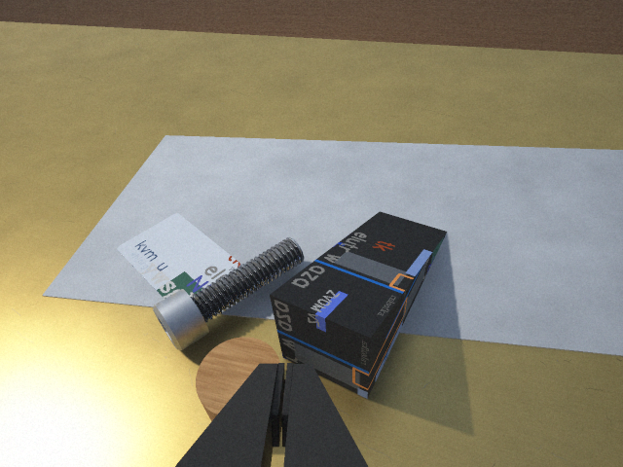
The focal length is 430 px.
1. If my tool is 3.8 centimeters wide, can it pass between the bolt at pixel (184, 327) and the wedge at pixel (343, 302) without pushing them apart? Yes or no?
No.
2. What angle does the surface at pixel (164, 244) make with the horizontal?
About 0 deg.
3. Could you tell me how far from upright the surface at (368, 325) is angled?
About 68 deg.
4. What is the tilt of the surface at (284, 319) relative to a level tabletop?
About 90 deg.
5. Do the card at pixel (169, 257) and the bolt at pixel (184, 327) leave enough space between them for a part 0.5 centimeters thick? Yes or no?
Yes.
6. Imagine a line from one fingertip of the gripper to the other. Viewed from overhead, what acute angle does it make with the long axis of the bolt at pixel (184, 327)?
About 39 deg.
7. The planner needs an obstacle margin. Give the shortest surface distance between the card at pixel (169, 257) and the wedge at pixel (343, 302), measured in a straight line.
About 6.5 centimeters.
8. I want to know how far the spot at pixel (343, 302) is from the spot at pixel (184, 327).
About 9.3 centimeters.
